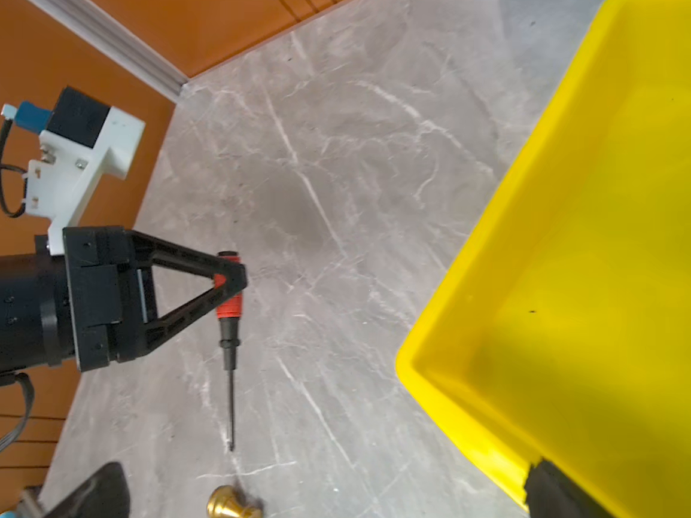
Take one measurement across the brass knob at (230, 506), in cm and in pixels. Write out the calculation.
Physical span ≈ 5.2 cm
Endpoints: (208, 500), (263, 516)
Span in pixels = √((263 − 208)² + (516 − 500)²) = 57 px
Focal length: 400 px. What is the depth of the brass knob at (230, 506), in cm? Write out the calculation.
Distance from the camera = focal length × physical span / span in pixels = 400 × 5.2 / 57 = 36.5 cm
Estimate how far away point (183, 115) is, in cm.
73.7
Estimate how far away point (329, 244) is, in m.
0.400
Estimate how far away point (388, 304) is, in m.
0.335
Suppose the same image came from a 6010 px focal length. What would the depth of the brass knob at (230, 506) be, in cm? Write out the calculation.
Distance from the camera = focal length × physical span / span in pixels = 6010 × 5.2 / 57 = 548.3 cm
